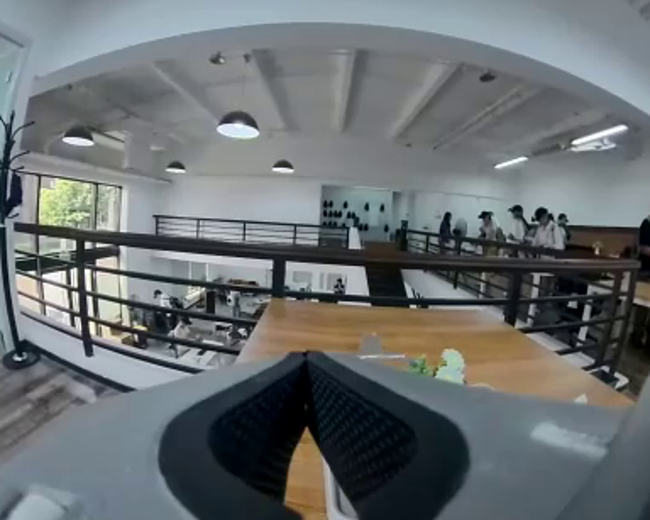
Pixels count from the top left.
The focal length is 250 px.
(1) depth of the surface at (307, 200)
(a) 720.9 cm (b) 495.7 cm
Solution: (a)
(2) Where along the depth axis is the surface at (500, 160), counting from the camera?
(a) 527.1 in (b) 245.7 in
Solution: (b)
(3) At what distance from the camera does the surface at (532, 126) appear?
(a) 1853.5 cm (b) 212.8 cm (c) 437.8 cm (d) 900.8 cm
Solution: (c)
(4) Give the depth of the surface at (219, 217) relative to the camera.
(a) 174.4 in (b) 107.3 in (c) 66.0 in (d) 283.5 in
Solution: (d)
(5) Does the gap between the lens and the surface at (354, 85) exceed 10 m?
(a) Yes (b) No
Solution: (b)
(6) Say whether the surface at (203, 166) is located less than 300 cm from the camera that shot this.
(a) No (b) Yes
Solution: (a)
